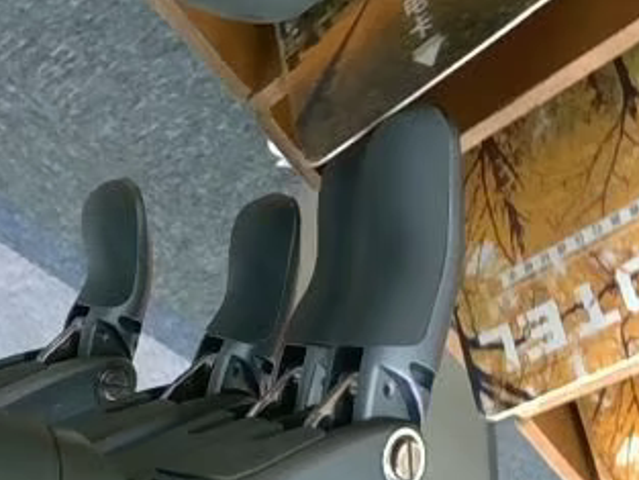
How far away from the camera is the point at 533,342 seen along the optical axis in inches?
5.09

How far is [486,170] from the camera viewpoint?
0.464 feet

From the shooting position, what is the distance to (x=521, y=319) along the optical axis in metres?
0.131

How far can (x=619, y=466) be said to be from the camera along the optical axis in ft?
0.493

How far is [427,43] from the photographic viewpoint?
0.372 ft

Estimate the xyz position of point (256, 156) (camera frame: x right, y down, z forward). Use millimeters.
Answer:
(-81, -107, 1146)

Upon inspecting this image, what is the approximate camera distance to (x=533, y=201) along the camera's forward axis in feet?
0.440

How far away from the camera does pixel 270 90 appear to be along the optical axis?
0.433 feet

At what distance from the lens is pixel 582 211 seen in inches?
5.04

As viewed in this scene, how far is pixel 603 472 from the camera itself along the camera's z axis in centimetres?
15.2

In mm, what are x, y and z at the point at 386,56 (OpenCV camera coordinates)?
(9, -24, 118)
